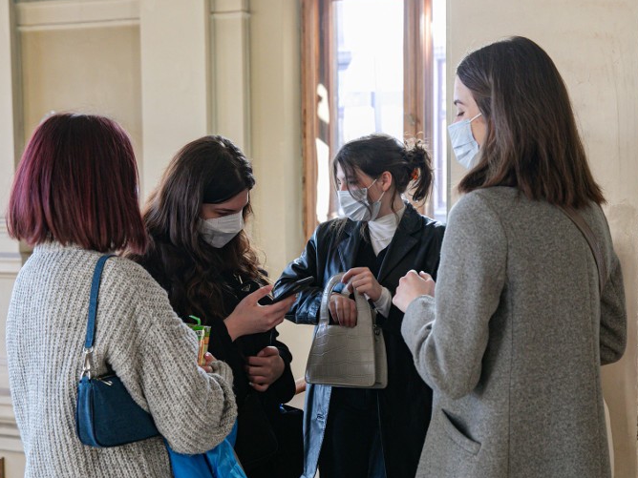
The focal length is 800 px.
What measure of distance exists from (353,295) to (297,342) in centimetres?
195

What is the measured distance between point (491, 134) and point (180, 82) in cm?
299

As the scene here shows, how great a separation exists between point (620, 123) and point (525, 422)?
103cm

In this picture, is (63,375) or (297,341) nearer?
(63,375)

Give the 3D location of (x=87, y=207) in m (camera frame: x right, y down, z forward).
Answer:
(-0.42, -0.06, 1.47)

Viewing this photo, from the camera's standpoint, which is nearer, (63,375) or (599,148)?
(63,375)

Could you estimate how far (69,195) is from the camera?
148cm

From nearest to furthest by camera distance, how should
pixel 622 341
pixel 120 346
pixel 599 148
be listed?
pixel 120 346, pixel 622 341, pixel 599 148

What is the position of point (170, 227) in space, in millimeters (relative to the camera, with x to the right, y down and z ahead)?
(-377, -29, 2035)

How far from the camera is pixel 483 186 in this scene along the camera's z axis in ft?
4.81

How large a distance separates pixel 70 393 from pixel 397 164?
1.42 metres

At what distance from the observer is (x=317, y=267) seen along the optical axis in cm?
261

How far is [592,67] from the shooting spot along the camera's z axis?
2.14 m

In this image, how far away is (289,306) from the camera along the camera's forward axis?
2084mm

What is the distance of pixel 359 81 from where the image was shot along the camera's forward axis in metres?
4.34

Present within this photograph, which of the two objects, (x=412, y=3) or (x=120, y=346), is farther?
(x=412, y=3)

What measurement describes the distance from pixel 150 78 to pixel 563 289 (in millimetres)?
3290

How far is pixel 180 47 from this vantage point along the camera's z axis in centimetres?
421

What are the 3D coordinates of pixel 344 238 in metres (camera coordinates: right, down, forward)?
(0.08, 0.00, 2.60)

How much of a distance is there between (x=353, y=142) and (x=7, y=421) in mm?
2974

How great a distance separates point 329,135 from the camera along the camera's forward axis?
4.36 meters

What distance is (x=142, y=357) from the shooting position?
57.6 inches

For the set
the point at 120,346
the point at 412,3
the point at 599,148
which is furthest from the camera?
the point at 412,3
